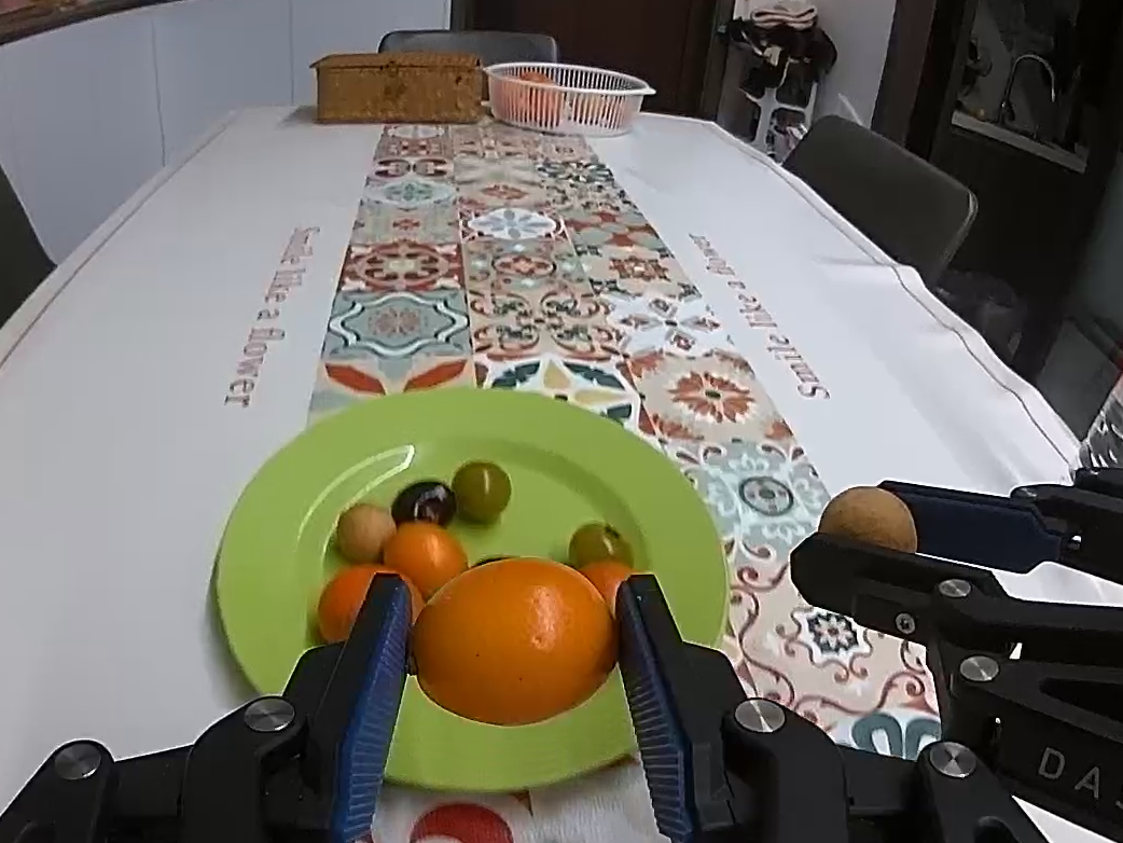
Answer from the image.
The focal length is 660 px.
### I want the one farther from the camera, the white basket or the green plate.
The white basket.

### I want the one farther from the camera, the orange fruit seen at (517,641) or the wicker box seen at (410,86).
The wicker box.

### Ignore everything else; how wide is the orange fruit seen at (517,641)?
3.6 centimeters.

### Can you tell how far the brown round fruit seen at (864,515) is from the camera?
14.5 centimeters.

